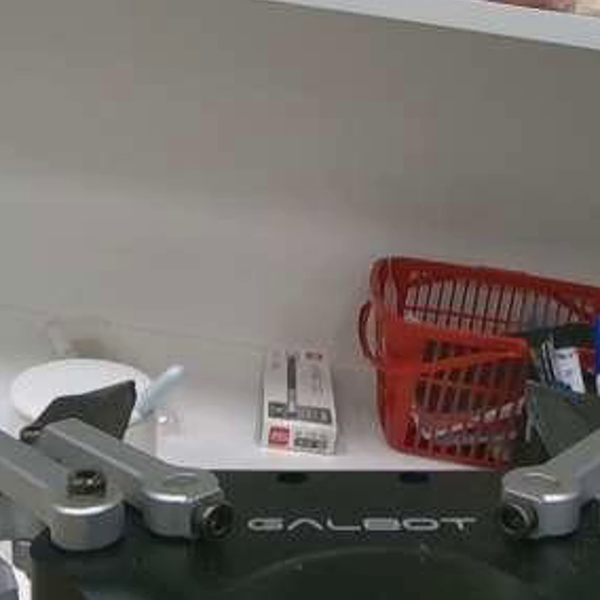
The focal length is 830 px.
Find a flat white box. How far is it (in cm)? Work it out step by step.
Location: (303, 398)
Opposite edges: (263, 403), (334, 403)
Span in the image = 334 − 263 = 71 px
Real span ≈ 5.8 cm
Depth = focal length × real span ÷ span in the image = 830 × 5.8 ÷ 71 = 67.8 cm
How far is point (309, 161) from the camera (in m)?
0.761
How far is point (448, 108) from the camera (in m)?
0.743
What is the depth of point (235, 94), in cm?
75.2
